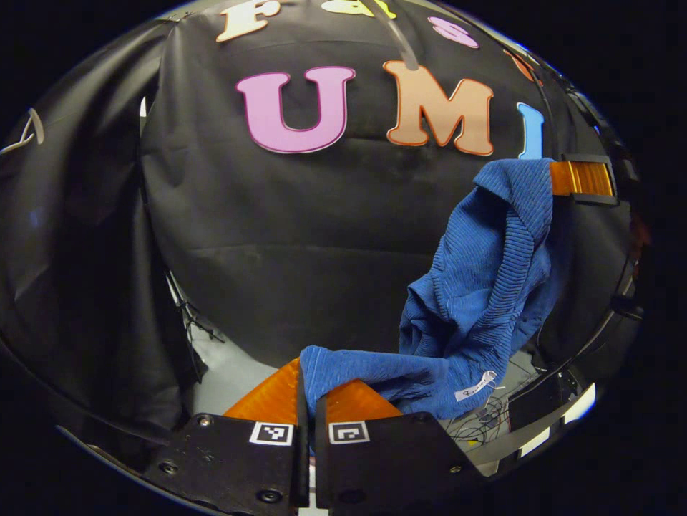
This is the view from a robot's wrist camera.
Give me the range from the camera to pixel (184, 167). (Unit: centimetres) Somewhere near 49.9 cm.
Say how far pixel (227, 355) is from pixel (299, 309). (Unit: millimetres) Estimated: 473 mm.
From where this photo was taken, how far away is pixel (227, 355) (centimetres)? About 80.3 cm.
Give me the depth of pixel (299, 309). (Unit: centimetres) I'd say 67.3 cm.
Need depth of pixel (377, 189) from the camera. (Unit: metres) Somewhere near 0.546 m.
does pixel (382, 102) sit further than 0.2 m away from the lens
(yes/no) yes
